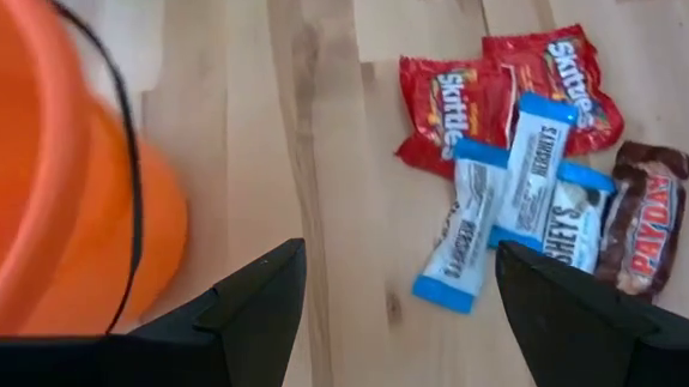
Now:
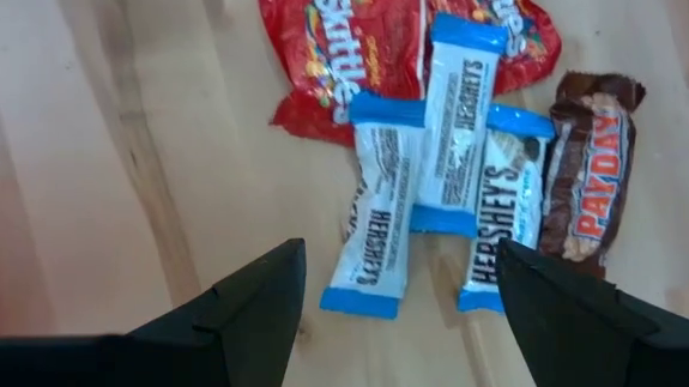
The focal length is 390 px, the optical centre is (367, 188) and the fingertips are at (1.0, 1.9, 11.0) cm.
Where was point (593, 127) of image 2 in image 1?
[647, 185]
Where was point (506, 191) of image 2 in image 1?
[569, 226]
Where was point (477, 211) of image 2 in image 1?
[544, 239]
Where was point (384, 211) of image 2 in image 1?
[471, 222]
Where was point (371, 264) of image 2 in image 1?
[456, 260]
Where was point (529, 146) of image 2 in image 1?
[591, 196]
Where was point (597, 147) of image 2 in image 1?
[649, 201]
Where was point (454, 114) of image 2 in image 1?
[531, 163]
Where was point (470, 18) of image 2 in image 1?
[549, 98]
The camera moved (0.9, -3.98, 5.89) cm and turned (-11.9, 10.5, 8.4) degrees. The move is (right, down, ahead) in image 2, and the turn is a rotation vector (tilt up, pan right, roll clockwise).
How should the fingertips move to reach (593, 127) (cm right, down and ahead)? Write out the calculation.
Same point in image 1: (647, 185)
Lens distortion: small
Without the rotation = (647, 185) rotated by (11.9, -10.5, -8.4) degrees = (548, 74)
Parallax in y = 74 − 127 = -53 px
Pixels from centre = 74 − 188 = -114 px
Depth = (focal length × move down − pixels from centre × move ahead) / parallax = (390 × (-3.98) − (-114) × 5.89) / (-53) = (-1552.2 − (-671.46)) / (-53) = -880.74 / (-53) = 16.6 cm
Right of the camera = (x − centre x) × depth / focal length = (593 − 367) × 16.6 / 390 = 9.6 cm
Down from the camera = (y − centre y) × depth / focal length = (127 − 188) × 16.6 / 390 = -2.6 cm
Offset = (right, down, depth) − fingertips = (9.6, -2.6, 16.6) − (1.0, 1.9, 11.0) = (8.6, -4.5, 5.6) cm
If I closed now, would that point be between the fingertips? no
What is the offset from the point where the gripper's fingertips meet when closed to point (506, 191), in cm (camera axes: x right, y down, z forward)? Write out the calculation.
Same point in image 1: (569, 226)
Lens distortion: small
Without the rotation = (569, 226) rotated by (11.9, -10.5, -8.4) degrees = (484, 122)
Parallax in y = 122 − 191 = -69 px
Pixels from centre = 122 − 188 = -66 px
Depth = (focal length × move down − pixels from centre × move ahead) / parallax = (390 × (-3.98) − (-66) × 5.89) / (-69) = (-1552.2 − (-388.74)) / (-69) = -1163.46 / (-69) = 16.9 cm
Right of the camera = (x − centre x) × depth / focal length = (506 − 367) × 16.9 / 390 = 6.0 cm
Down from the camera = (y − centre y) × depth / focal length = (191 − 188) × 16.9 / 390 = 0.1 cm
Offset = (right, down, depth) − fingertips = (6.0, 0.1, 16.9) − (1.0, 1.9, 11.0) = (5.0, -1.8, 5.9) cm
If I closed now, would that point be between the fingertips? no
